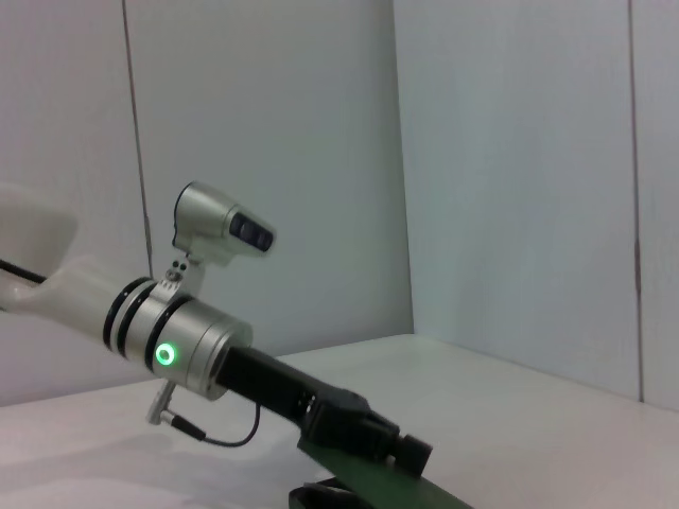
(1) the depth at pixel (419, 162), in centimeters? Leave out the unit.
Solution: 93.5
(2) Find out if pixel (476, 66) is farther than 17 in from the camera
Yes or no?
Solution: yes
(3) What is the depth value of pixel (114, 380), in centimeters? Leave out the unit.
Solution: 82.9
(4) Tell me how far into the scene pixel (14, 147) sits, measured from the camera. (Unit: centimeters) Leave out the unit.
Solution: 75.5
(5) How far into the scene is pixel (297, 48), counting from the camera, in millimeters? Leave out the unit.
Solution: 894
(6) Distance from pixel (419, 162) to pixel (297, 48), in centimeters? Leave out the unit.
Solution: 23.5
